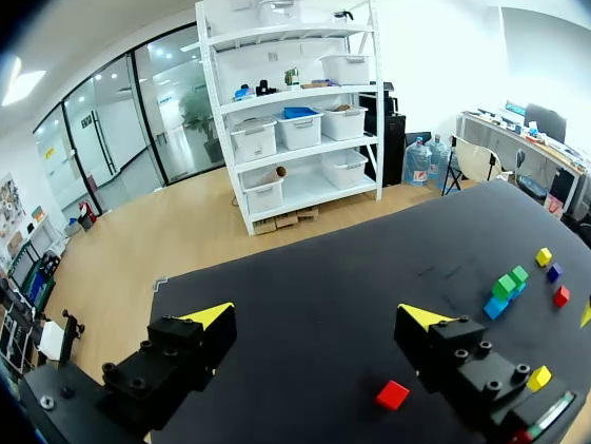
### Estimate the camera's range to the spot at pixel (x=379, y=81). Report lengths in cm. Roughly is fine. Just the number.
123

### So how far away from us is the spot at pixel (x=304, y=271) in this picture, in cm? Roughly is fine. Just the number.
40

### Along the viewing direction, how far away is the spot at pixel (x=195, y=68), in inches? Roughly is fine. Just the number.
80

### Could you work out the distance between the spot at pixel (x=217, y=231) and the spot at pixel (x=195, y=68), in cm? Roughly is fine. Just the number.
206

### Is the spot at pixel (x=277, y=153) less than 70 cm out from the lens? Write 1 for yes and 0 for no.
0

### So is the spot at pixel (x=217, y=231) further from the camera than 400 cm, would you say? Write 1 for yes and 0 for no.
0

